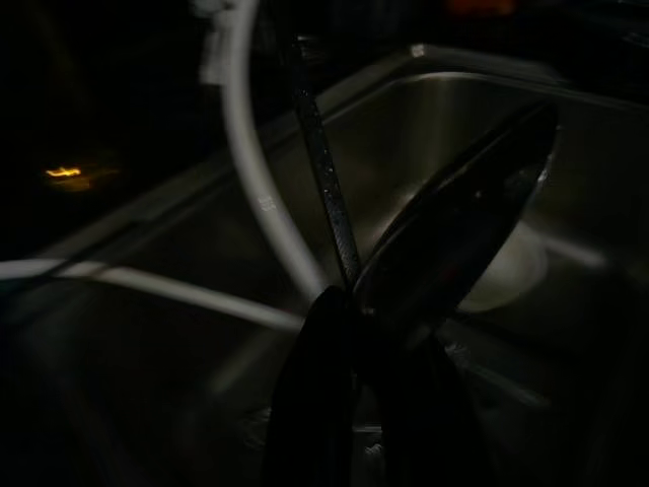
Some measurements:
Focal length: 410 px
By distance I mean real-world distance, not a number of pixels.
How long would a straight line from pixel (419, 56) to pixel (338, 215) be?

Around 14.3 in

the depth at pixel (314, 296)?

Around 4.1 in

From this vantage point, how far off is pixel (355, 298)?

Around 3.4 in

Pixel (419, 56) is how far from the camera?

Around 16.2 in

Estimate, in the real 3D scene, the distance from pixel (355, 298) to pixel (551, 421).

Around 12.3 in

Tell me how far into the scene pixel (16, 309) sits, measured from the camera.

Around 8.5 in

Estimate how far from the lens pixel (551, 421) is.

Around 12.5 in

